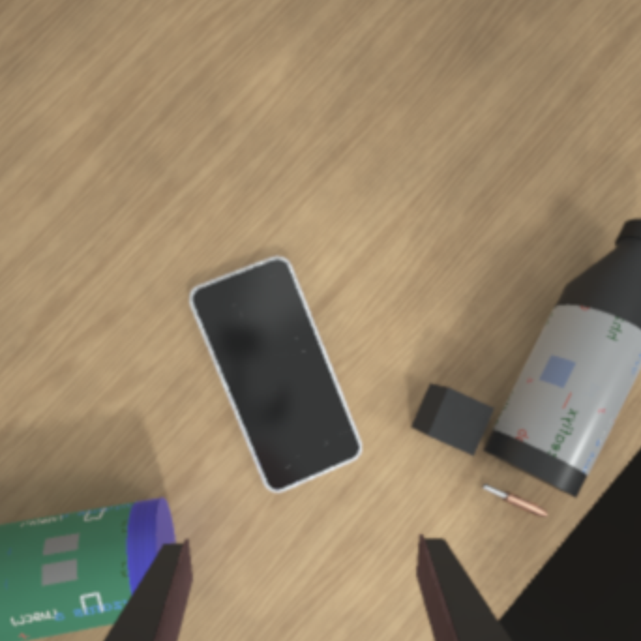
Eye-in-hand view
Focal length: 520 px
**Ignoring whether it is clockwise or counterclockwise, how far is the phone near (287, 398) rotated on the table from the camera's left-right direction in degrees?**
68

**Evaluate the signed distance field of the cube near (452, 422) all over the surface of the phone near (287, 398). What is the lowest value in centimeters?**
4

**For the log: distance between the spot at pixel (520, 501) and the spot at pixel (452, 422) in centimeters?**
9

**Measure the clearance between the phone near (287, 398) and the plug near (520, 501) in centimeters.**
9

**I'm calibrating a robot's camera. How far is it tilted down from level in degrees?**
81

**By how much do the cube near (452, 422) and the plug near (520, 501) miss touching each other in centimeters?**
3

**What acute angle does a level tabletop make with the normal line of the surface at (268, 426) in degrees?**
90

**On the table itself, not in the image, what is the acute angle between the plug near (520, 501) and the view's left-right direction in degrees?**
25

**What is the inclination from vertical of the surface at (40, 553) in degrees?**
49

